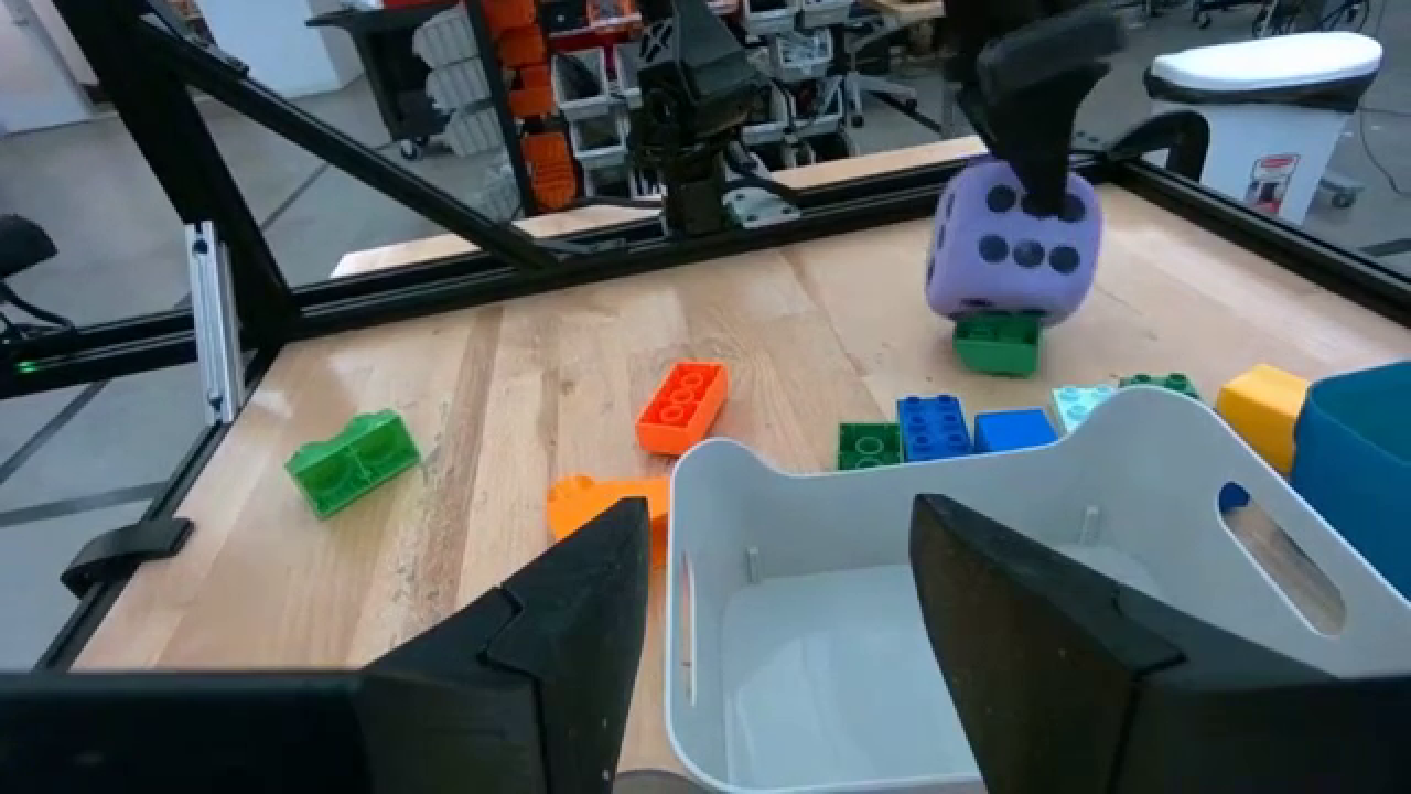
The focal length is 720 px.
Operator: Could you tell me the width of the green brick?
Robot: About 47 mm.
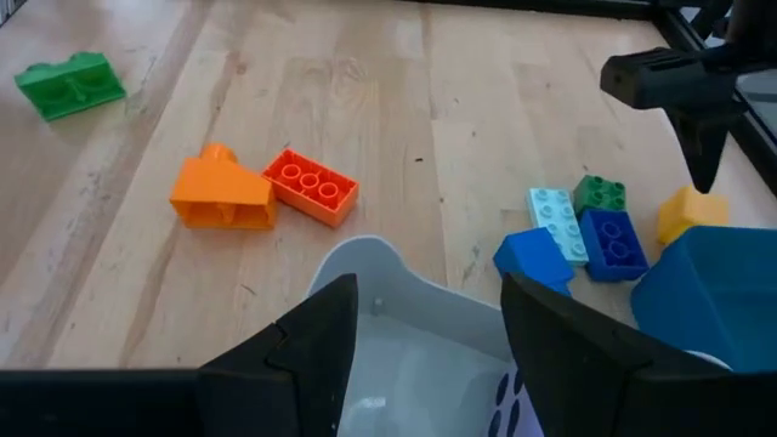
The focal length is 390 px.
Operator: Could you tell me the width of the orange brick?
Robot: About 63 mm.
